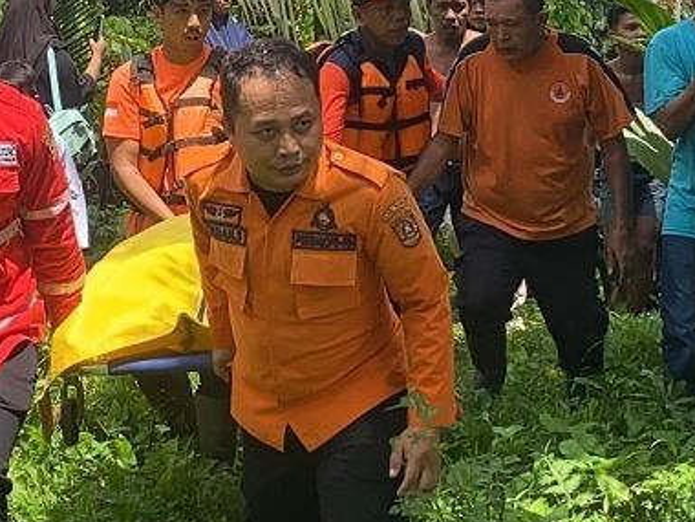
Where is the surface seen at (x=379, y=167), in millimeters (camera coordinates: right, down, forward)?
(70, -207, 3813)

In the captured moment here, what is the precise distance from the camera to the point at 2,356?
4.32 meters

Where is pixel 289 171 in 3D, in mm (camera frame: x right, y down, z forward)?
(-125, -194, 3700)

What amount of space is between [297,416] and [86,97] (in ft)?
17.9

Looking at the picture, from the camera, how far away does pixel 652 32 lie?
23.9 feet

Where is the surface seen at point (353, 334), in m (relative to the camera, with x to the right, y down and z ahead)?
(0.01, 0.17, 3.89)

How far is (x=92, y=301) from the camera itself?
4813 mm

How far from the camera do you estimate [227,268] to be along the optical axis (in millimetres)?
3967

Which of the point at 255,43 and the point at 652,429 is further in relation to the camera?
the point at 652,429

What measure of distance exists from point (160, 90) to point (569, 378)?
193 cm

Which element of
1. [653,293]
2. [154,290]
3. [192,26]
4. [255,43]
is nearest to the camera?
[255,43]

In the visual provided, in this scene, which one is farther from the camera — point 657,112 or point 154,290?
point 657,112

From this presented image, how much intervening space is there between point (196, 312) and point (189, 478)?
3.78 ft

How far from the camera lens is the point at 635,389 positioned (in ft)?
22.0

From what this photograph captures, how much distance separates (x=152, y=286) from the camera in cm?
489

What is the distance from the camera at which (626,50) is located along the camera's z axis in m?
8.91

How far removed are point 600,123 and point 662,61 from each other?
31 centimetres

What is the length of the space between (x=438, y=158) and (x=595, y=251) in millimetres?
693

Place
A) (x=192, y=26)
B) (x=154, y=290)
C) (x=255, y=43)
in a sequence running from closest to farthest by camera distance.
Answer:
(x=255, y=43)
(x=154, y=290)
(x=192, y=26)

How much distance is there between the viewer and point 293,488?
4.06 metres

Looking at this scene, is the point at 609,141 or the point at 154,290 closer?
the point at 154,290

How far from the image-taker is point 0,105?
14.1ft

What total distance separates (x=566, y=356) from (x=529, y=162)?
2.68 ft
